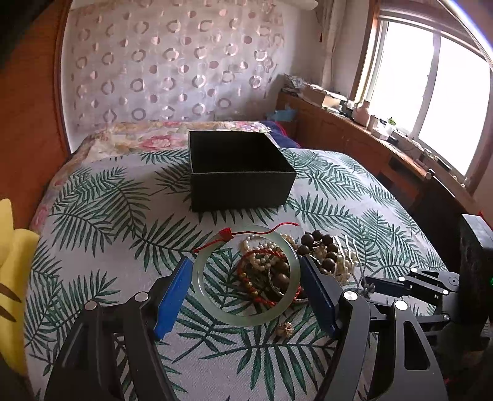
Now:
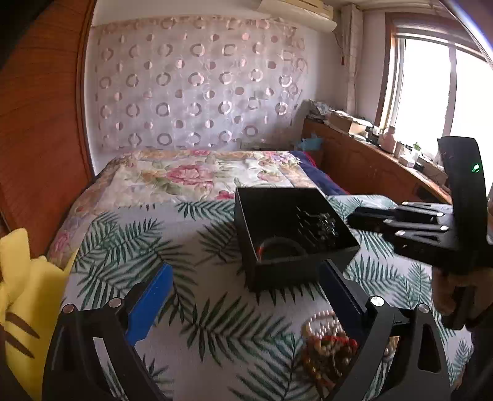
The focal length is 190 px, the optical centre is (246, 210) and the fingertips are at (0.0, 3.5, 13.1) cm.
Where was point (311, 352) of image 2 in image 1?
[246, 266]
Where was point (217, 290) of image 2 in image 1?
[166, 213]
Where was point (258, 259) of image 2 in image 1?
[194, 172]
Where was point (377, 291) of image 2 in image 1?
[324, 224]
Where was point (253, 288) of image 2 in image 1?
[195, 209]
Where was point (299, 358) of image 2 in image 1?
[235, 272]
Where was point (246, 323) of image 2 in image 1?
[187, 238]
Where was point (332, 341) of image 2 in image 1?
[267, 255]
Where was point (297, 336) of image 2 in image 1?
[234, 251]
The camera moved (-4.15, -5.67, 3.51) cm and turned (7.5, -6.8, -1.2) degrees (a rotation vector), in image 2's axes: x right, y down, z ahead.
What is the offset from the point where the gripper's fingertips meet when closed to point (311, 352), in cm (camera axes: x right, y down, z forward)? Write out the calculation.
Match in image 1: (246, 266)
Lens distortion: too large to triangulate
Depth: about 13.1 cm
Right of the camera: about 6.0 cm
Down from the camera: about 13.2 cm
Offset = (right, down, depth) - fingertips = (6.0, 13.2, 13.1) - (0.0, 3.5, 13.1) = (6.0, 9.7, 0.0) cm
Would closing now pinch that exact spot? no
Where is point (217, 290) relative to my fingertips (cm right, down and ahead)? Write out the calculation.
Match in image 1: (166, 213)
Lens distortion: too large to triangulate
Depth: about 19.2 cm
Right of the camera: about -3.1 cm
Down from the camera: about 8.8 cm
Offset = (right, down, depth) - fingertips = (-3.1, 8.8, 19.2) - (0.0, 3.5, 13.1) = (-3.1, 5.3, 6.1) cm
Would closing now pinch that exact spot? no
